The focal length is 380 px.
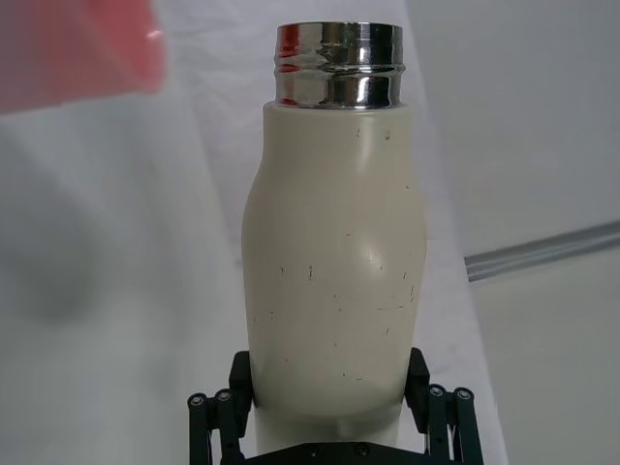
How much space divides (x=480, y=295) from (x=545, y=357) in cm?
19.0

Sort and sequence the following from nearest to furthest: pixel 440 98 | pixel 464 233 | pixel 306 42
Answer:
pixel 306 42 → pixel 440 98 → pixel 464 233

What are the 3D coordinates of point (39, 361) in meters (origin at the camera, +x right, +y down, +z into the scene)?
(-0.115, 0.052, 0.158)

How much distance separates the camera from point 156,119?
0.353 metres

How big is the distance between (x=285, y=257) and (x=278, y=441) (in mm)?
83

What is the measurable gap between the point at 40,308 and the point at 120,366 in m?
0.063

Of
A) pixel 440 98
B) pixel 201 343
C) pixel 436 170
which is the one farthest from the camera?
pixel 440 98

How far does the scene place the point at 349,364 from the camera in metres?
0.129

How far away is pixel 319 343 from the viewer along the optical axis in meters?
0.125

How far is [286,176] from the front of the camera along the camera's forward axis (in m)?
0.110

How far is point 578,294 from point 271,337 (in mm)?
809

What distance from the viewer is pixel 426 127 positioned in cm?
53.1

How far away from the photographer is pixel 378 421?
0.146m

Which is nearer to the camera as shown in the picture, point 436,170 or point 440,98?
point 436,170

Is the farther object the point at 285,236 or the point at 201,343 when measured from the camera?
the point at 201,343

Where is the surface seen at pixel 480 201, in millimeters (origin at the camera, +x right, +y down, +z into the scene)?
(308, -67, 698)

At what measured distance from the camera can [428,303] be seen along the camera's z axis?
54.7 cm

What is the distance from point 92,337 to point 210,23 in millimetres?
487

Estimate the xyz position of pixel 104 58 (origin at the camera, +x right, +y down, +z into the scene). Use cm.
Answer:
(-5.7, -4.9, 10.2)

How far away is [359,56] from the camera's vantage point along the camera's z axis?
3.95 inches

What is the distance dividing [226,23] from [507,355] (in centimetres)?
77.4

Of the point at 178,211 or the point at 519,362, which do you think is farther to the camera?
the point at 519,362

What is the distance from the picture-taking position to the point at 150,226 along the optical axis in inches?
11.38
